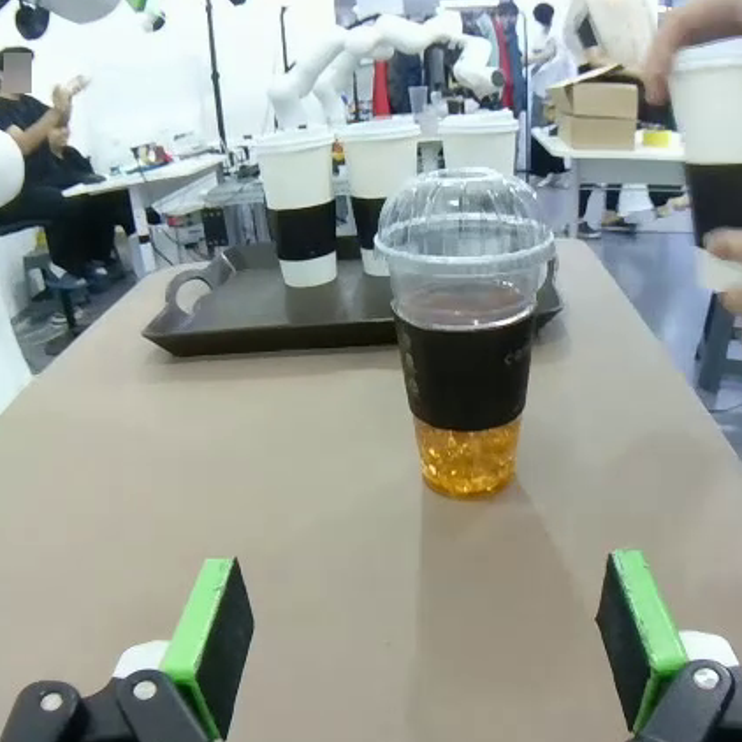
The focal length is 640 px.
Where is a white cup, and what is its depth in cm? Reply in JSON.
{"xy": [294, 157], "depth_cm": 61.3}
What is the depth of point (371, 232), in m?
0.67
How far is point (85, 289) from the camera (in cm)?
286.2
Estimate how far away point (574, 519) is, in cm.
34.2
